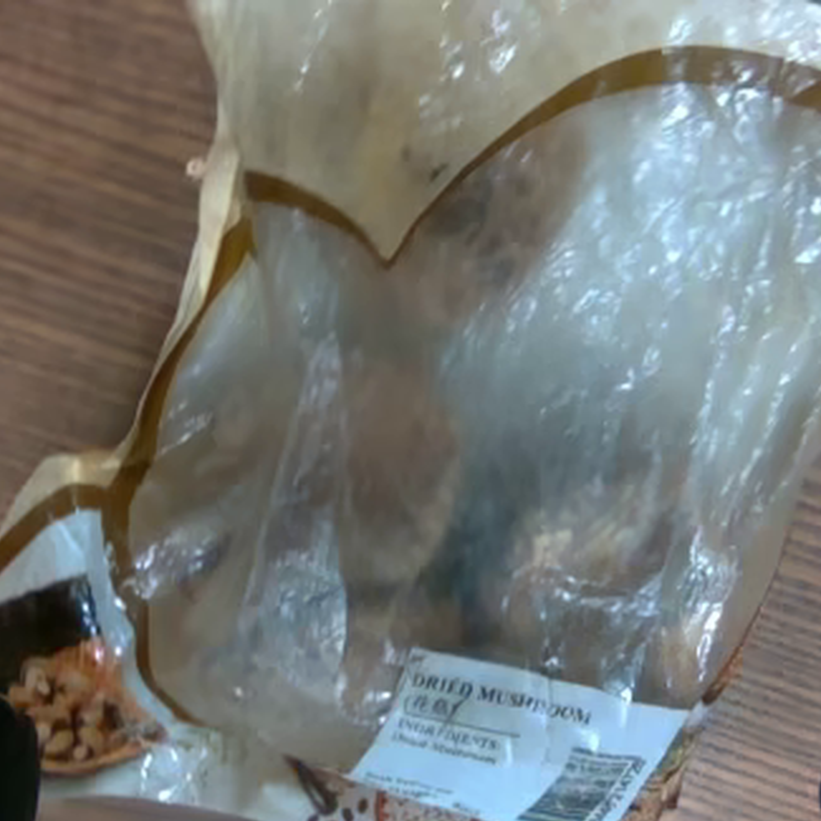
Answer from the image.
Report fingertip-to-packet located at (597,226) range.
2.8 inches
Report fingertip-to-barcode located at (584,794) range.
2.3 inches
